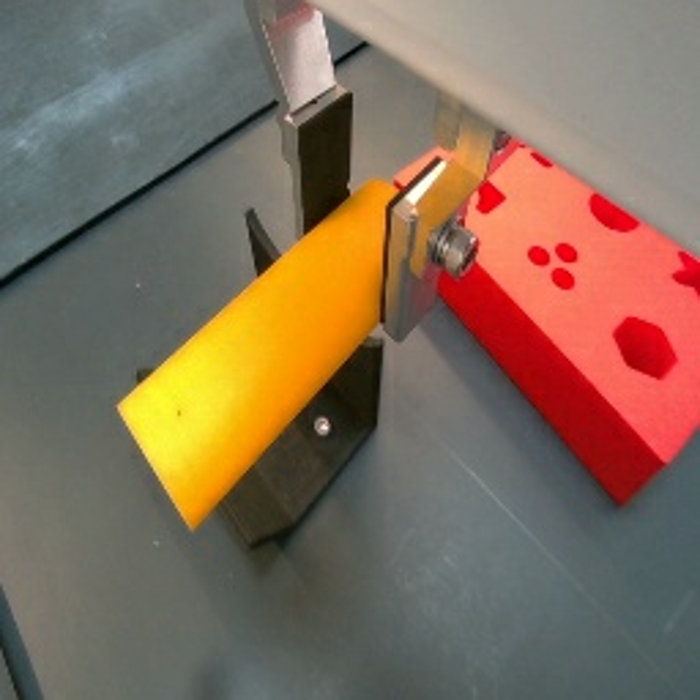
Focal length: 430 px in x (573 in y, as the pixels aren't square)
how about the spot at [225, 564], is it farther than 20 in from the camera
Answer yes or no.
No
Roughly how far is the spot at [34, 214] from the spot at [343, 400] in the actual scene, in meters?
0.296
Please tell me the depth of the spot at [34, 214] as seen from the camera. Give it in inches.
14.3
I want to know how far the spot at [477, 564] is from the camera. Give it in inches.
10.0
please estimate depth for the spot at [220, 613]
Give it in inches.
9.6
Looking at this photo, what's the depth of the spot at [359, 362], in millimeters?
256
